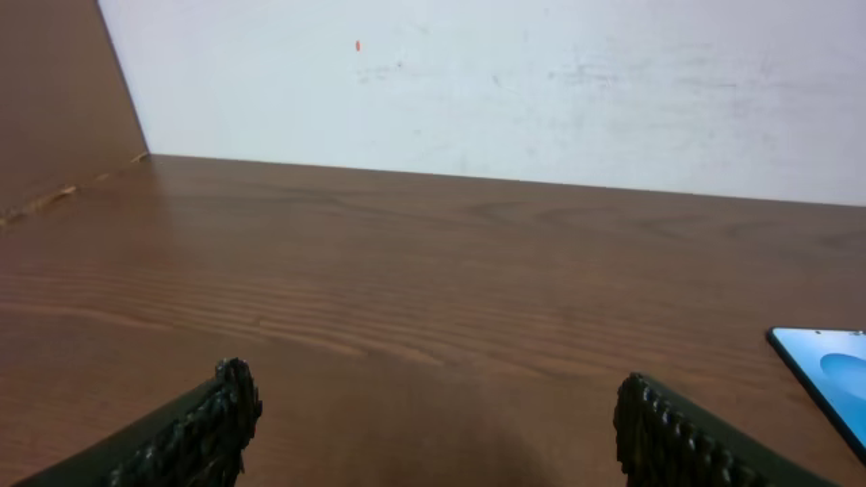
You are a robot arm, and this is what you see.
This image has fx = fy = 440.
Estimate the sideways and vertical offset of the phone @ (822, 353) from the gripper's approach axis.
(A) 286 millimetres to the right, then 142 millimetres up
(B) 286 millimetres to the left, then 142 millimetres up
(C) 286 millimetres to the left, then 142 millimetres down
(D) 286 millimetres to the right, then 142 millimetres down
(D) 286 millimetres to the right, then 142 millimetres down

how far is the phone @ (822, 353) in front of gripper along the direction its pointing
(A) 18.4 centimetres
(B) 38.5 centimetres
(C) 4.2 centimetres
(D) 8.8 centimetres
(A) 18.4 centimetres

